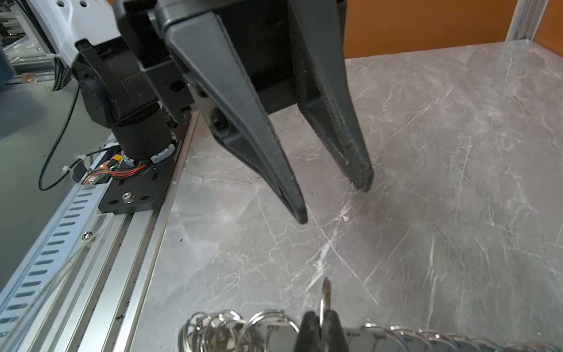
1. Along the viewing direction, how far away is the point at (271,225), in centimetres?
33.1 centimetres
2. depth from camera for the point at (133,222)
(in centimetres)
36.8 centimetres
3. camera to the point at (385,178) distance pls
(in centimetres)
35.5 centimetres
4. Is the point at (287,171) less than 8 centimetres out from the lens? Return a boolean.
false
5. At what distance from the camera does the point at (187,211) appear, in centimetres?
36.4 centimetres
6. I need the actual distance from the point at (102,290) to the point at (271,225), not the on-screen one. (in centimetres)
16.5 centimetres
